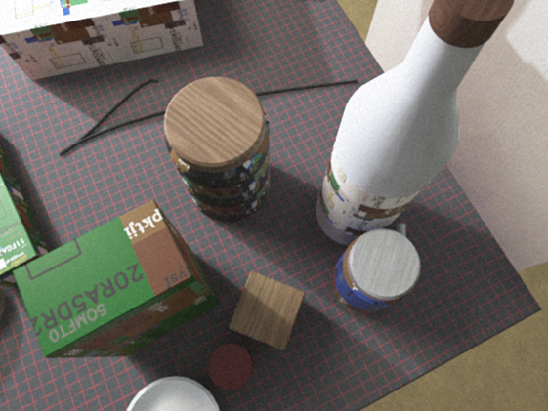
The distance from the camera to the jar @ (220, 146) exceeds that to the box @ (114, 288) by 5.0 cm.
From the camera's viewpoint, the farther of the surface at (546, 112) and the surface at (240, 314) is the surface at (546, 112).
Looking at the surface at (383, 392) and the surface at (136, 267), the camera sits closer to the surface at (136, 267).
